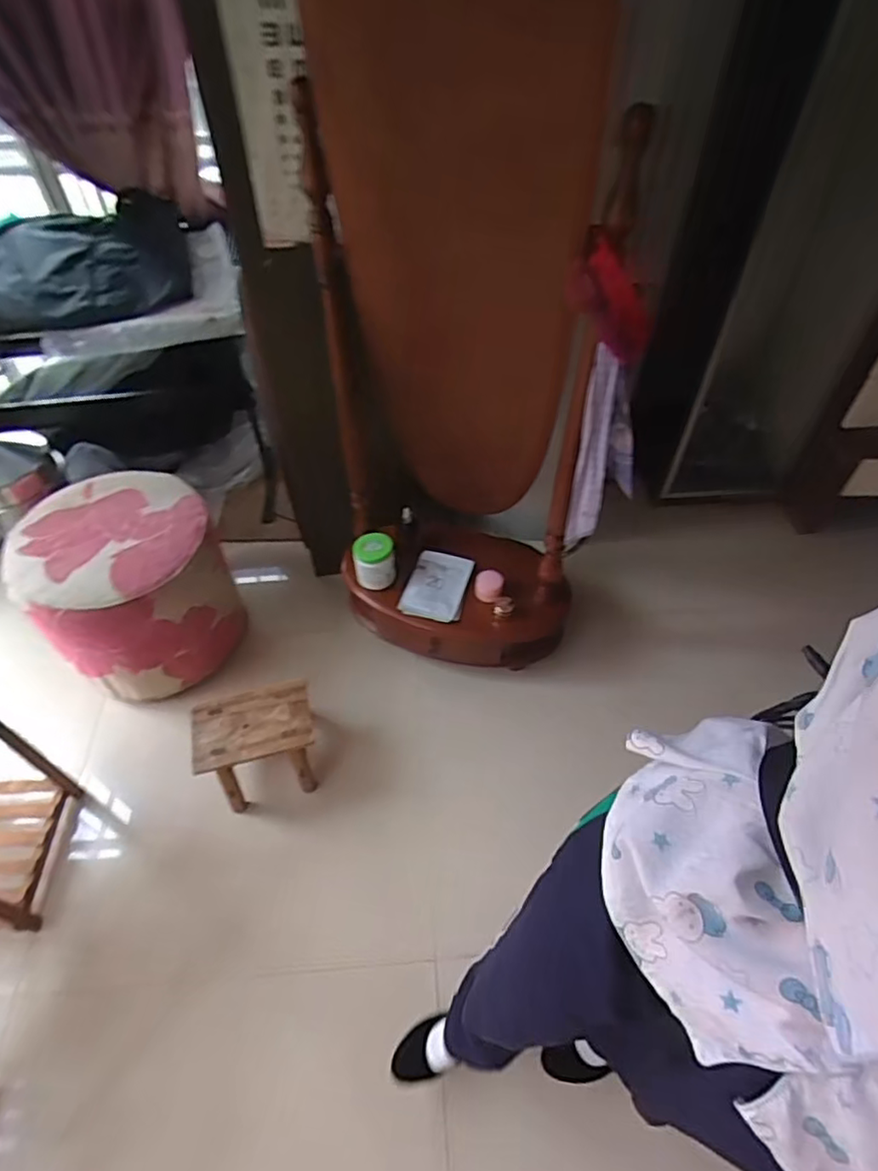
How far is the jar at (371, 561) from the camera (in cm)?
154.1
